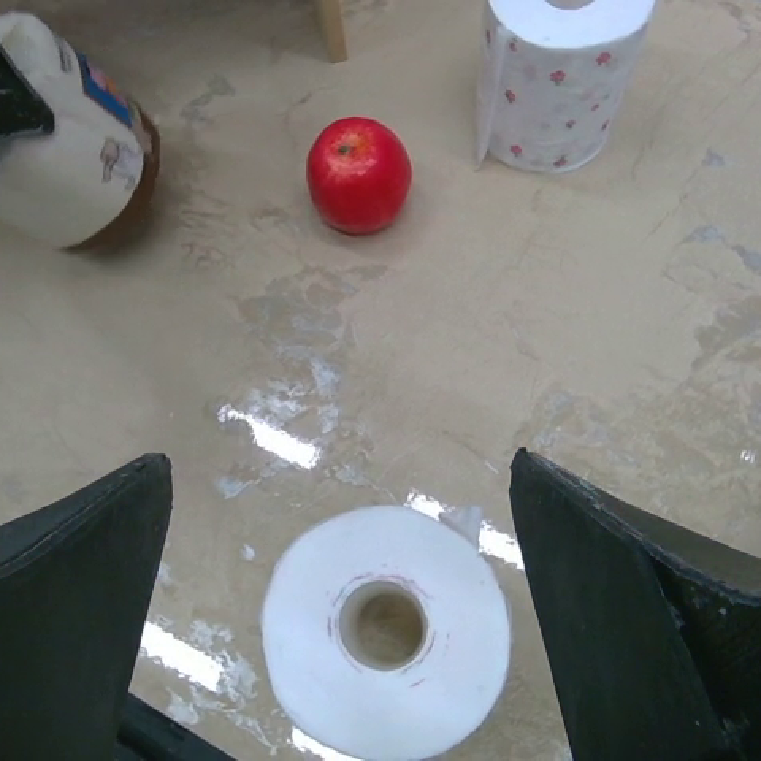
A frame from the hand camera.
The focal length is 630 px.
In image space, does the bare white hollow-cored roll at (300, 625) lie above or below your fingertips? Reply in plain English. The bare white hollow-cored roll at (300, 625) appears below the fingertips in the image.
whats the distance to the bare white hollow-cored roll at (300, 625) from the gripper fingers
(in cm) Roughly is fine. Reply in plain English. Distance from the fingertips to the bare white hollow-cored roll at (300, 625): 16 centimetres.
